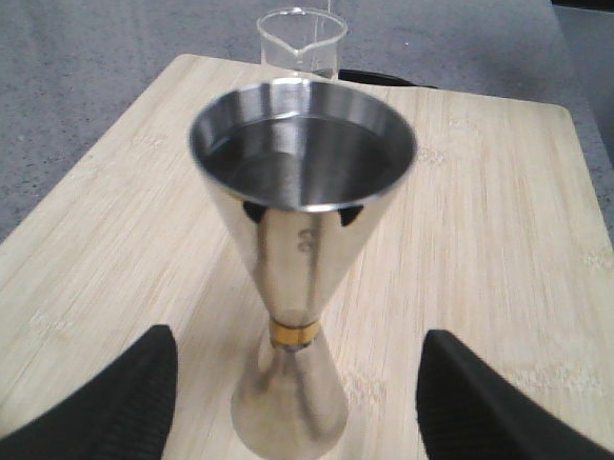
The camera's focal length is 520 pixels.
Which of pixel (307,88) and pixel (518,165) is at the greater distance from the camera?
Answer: pixel (518,165)
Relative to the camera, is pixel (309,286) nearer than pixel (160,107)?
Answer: yes
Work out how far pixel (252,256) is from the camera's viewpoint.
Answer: about 11.3cm
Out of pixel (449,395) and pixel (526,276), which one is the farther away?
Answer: pixel (526,276)
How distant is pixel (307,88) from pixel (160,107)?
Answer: about 23.2cm
